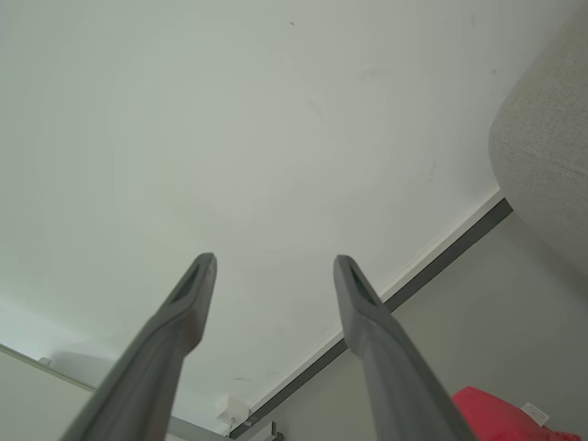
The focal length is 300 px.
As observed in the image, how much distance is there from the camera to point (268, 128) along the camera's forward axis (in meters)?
0.600

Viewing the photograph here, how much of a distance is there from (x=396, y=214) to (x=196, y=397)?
91.3 centimetres

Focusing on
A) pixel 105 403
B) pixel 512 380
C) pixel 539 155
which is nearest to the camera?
pixel 105 403

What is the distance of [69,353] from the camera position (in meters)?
0.908

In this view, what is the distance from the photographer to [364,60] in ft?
1.798

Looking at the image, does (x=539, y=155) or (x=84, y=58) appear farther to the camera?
(x=84, y=58)

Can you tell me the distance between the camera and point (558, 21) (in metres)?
0.514

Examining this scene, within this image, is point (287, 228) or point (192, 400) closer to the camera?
point (287, 228)

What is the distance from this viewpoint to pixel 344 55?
545mm

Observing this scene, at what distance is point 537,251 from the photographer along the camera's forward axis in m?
0.572

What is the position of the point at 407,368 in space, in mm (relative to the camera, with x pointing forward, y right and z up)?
(66, 25, -33)

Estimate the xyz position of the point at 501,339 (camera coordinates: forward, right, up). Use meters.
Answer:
(0.531, 0.374, -0.214)

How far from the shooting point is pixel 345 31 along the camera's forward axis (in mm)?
529

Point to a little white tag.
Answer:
[536,414]

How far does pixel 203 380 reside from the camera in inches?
37.38

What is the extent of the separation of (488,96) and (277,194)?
0.435 metres

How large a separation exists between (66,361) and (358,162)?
1.118m

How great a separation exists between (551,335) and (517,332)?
5.3cm
